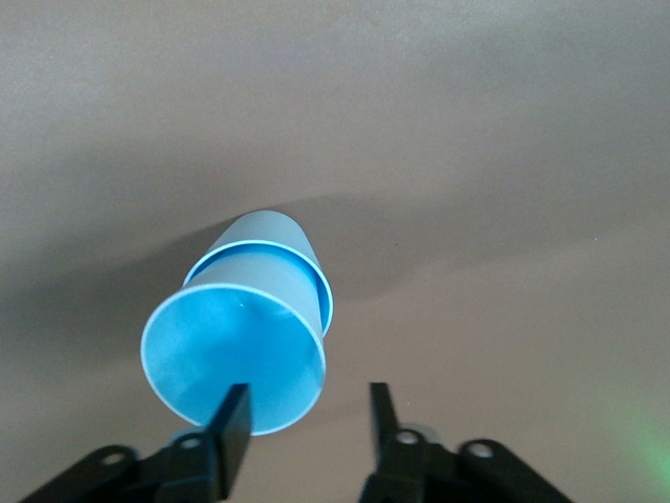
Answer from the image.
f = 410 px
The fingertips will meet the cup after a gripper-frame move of 4.4cm to the left, 0.9cm up and 8.9cm forward.
